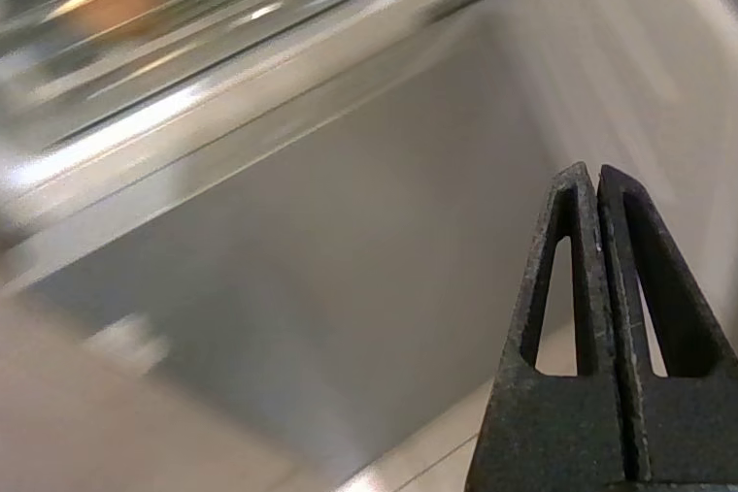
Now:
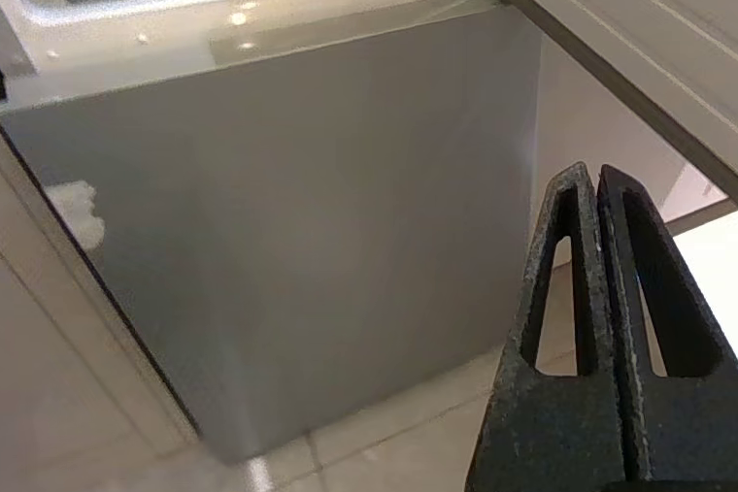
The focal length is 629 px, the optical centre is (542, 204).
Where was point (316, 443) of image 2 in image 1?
[412, 450]
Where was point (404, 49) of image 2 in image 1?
[407, 100]
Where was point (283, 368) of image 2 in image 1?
[364, 402]
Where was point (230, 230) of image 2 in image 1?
[278, 313]
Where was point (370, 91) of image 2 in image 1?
[382, 151]
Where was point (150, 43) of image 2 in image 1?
[142, 166]
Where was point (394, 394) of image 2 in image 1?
[476, 389]
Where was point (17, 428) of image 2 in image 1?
out of view
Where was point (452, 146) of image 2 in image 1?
[480, 172]
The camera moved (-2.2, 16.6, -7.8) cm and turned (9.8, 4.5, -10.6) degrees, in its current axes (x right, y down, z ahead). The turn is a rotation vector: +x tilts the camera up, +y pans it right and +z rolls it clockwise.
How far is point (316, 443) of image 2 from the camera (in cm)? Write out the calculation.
Same point in image 1: (412, 450)
Lens distortion: small
With the camera's turn undone = (412, 450) rotated by (-9.8, -4.5, 10.6) degrees = (287, 554)
Shift in y = 554 - 443 = 111 px
Pixels from centre = 554 - 204 = 350 px
Depth = (focal length * move down - pixels from centre * move ahead) / shift = (629 * 16.6 - 350 * (-7.8)) / 111 = (10441.4 - (-2730)) / 111 = 13171.4 / 111 = 118.7 cm
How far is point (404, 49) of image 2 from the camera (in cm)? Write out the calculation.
Same point in image 1: (407, 100)
Lens distortion: small
With the camera's turn undone = (407, 100) rotated by (-9.8, -4.5, 10.6) degrees = (369, 179)
Shift in y = 179 - 49 = 130 px
Pixels from centre = 179 - 204 = -25 px
Depth = (focal length * move down - pixels from centre * move ahead) / shift = (629 * 16.6 - (-25) * (-7.8)) / 130 = (10441.4 - 195) / 130 = 10246.4 / 130 = 78.8 cm
